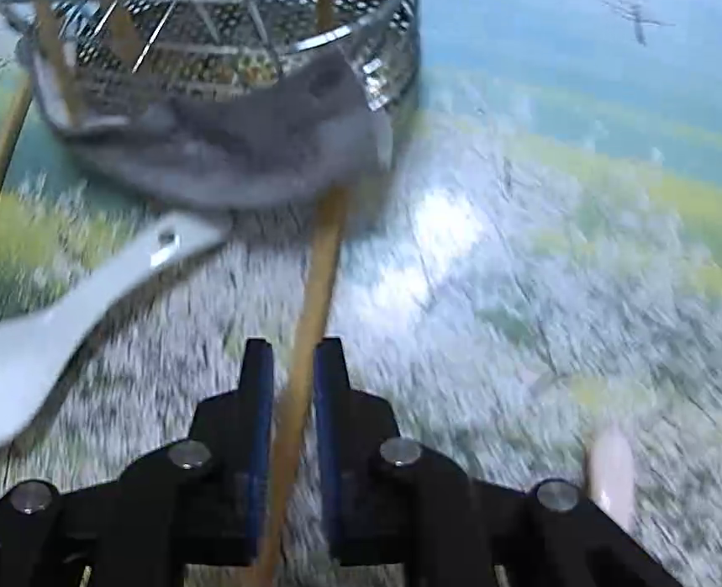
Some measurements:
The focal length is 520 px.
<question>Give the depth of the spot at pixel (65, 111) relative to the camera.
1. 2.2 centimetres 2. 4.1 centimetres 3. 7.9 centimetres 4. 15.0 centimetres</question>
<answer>4</answer>
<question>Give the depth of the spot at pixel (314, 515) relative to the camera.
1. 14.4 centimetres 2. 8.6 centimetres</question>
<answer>1</answer>
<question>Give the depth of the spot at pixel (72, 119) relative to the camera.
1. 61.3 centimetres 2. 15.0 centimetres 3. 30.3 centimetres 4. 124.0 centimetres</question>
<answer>2</answer>
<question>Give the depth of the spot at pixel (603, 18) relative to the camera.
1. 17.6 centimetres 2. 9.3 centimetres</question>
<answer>1</answer>
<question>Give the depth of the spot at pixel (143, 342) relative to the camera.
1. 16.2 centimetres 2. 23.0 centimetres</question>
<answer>1</answer>
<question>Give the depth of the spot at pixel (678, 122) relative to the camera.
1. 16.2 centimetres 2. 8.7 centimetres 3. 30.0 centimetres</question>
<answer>1</answer>
